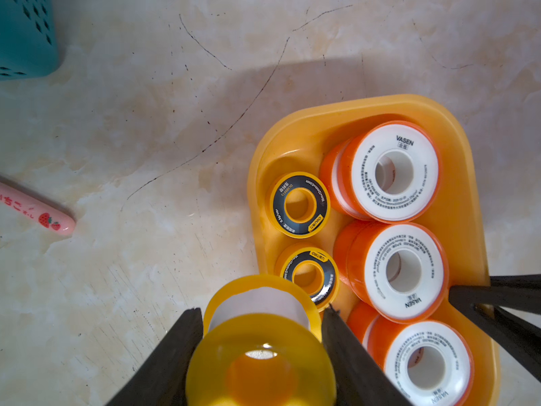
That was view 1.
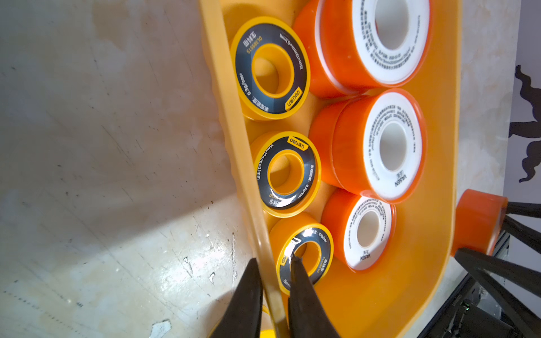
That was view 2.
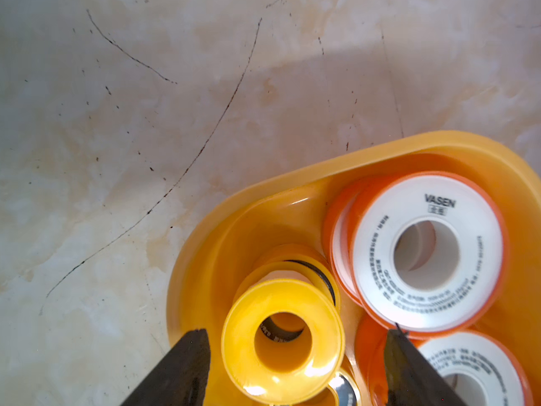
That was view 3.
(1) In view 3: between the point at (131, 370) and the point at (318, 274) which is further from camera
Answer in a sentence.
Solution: Comparing the point at (318, 274) and the point at (131, 370), the more distant object is the point at (131, 370).
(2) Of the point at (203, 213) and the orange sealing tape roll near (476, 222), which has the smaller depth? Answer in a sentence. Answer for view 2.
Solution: Looking at the point at (203, 213) and the orange sealing tape roll near (476, 222), what sits nearer the lens is the point at (203, 213).
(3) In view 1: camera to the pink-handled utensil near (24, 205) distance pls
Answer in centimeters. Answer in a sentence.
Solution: From where the picture was taken, the pink-handled utensil near (24, 205) is about 16.6 cm away.
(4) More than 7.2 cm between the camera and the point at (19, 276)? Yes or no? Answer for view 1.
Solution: Yes.
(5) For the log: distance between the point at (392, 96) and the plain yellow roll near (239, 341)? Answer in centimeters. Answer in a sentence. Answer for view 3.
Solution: From the point at (392, 96) to the plain yellow roll near (239, 341) it is 14.9 cm.
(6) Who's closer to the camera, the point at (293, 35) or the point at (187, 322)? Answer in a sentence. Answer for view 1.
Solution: Comparing the point at (293, 35) and the point at (187, 322), the smaller distance from the camera belongs to the point at (187, 322).
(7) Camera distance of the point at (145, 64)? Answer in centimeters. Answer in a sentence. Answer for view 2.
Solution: The point at (145, 64) has a depth from the camera of 9.8 cm.
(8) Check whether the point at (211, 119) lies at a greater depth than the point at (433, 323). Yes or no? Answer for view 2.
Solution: No.
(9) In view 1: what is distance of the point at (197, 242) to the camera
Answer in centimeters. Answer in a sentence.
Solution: The depth of the point at (197, 242) is 20.1 cm.
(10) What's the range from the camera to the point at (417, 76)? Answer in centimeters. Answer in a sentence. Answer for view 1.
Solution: From where the picture was taken, the point at (417, 76) is about 22.8 cm away.
